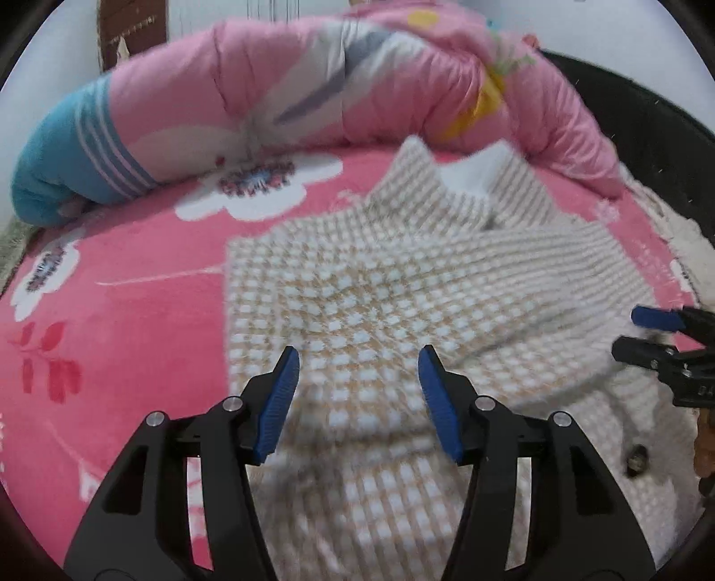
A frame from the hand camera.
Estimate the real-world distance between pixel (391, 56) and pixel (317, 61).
11.9cm
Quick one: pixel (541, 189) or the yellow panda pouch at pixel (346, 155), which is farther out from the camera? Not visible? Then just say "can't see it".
can't see it
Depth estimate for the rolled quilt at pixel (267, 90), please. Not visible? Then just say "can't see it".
30.9cm
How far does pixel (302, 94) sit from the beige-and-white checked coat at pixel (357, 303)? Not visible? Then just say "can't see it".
34.2cm
